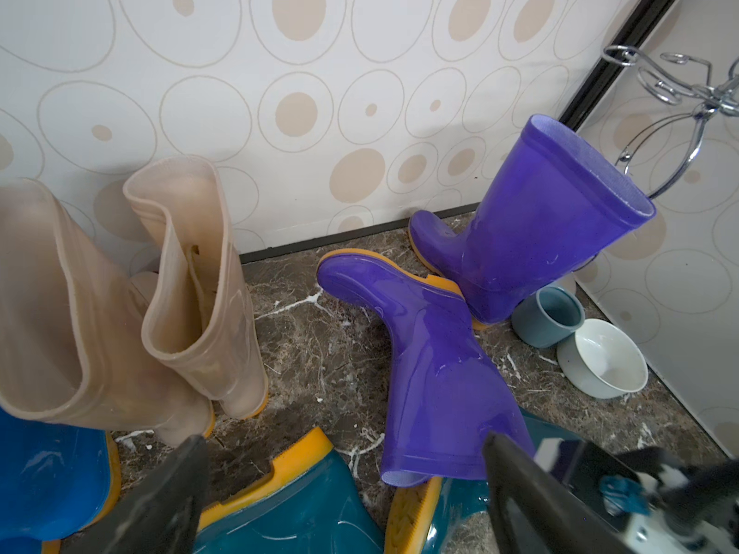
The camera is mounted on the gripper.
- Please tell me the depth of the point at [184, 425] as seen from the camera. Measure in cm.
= 29.6
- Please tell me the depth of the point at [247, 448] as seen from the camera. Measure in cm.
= 36.8
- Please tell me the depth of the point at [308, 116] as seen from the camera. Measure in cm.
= 41.6
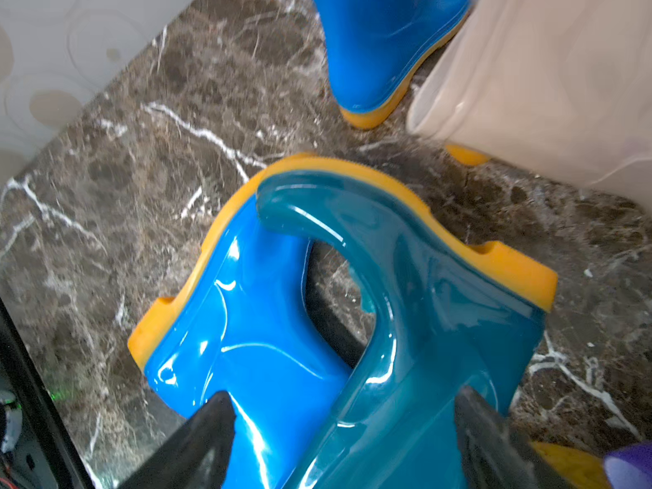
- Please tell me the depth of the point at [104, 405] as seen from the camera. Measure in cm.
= 30.4
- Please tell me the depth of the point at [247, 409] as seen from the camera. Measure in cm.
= 22.9
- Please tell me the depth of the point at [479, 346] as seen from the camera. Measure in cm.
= 20.1
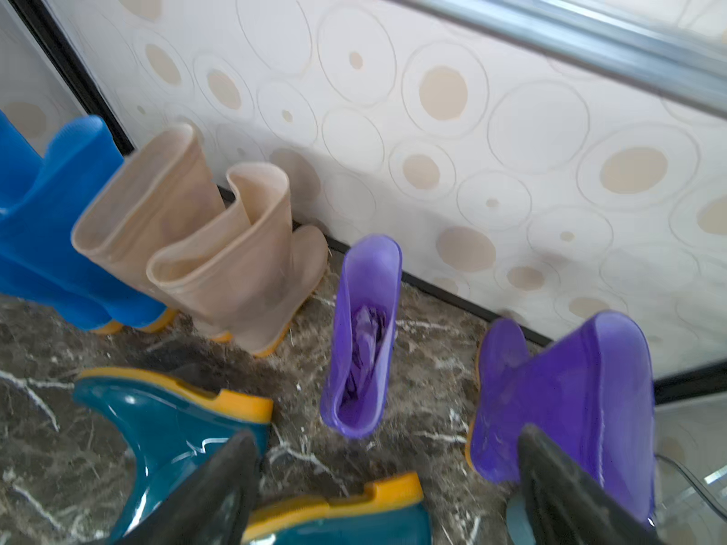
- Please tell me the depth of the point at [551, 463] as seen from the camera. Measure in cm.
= 7.4
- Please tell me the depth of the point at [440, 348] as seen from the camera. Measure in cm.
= 53.3
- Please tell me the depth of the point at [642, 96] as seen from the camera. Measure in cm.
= 26.5
